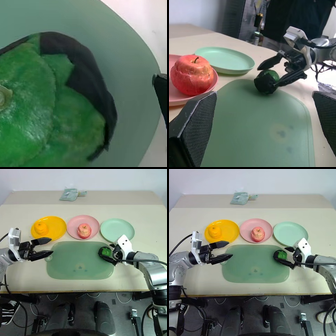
Relative to the camera, point (53, 132) sits at a depth of 8.4 cm.
The estimated depth of point (33, 70) from the camera is 8.6 cm.
Point (149, 9) lies at roughly 19.4 cm from the camera.
